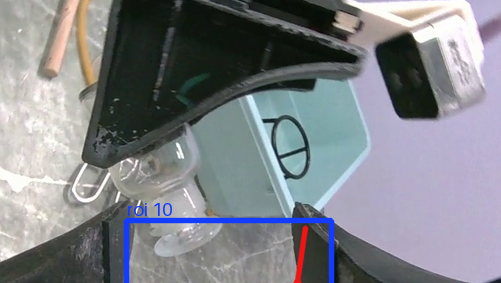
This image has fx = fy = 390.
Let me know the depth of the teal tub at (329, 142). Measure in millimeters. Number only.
673
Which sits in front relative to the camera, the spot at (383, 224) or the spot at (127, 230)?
spot at (127, 230)
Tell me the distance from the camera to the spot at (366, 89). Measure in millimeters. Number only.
783
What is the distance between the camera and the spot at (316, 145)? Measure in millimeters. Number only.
686
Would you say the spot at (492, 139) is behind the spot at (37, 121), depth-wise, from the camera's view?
Yes
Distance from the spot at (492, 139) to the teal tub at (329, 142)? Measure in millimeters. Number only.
251
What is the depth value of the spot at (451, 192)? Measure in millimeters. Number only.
648
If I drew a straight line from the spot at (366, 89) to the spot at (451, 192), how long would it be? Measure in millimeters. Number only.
253
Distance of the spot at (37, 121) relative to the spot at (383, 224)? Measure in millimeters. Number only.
588
